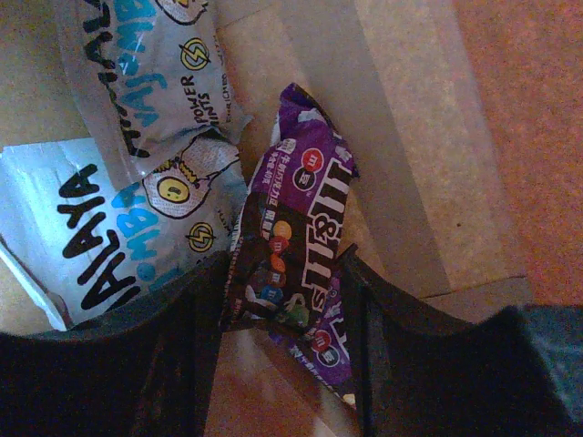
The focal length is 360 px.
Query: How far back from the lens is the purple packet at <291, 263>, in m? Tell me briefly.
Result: From where the picture was taken, the purple packet at <291, 263> is about 0.138 meters away.
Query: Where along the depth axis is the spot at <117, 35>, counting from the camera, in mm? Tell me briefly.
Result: The camera sees the spot at <117, 35> at a depth of 123 millimeters.
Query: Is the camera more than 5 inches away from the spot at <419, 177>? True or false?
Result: True.
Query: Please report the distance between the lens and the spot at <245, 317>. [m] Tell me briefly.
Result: Along the camera's viewing axis, the spot at <245, 317> is 0.134 meters out.
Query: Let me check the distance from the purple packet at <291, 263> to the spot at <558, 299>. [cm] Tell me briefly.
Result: The 3D distance between the purple packet at <291, 263> and the spot at <558, 299> comes to 14.9 centimeters.
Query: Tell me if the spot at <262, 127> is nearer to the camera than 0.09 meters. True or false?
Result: False.
